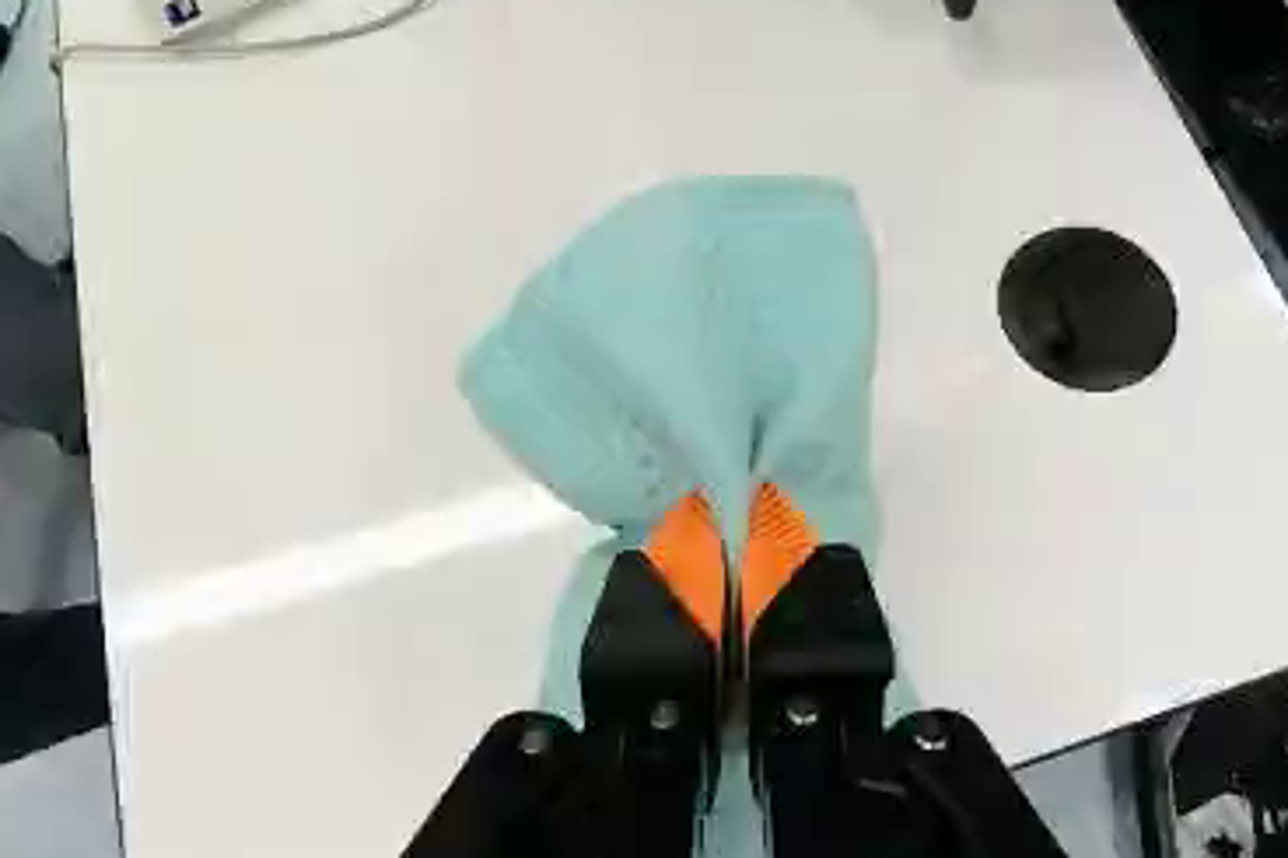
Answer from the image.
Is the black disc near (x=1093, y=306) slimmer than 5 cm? no
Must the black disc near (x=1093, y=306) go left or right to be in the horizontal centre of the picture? left
